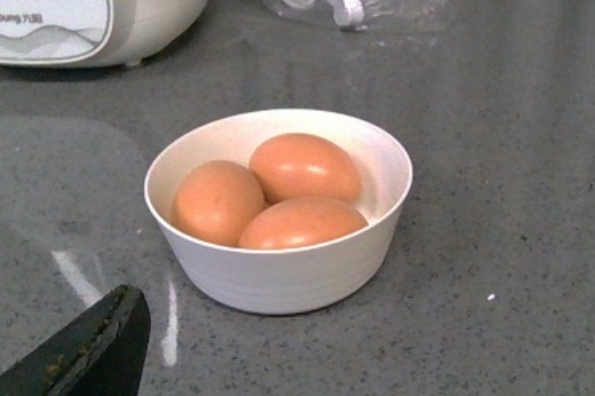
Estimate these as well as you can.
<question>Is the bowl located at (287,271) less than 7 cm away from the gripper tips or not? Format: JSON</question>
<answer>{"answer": false}</answer>
